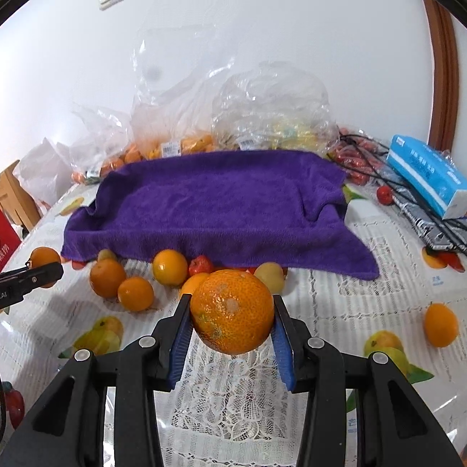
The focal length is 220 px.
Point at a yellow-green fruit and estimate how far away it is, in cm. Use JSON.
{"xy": [384, 338], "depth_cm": 13.8}
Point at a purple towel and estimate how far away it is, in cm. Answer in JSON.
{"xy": [242, 208], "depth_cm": 27.6}
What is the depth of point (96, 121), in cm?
32.0
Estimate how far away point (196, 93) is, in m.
0.303
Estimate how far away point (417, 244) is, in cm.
19.4
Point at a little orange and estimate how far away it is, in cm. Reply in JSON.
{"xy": [106, 274], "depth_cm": 18.9}
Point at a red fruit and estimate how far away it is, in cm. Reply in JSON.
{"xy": [200, 265], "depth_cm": 19.4}
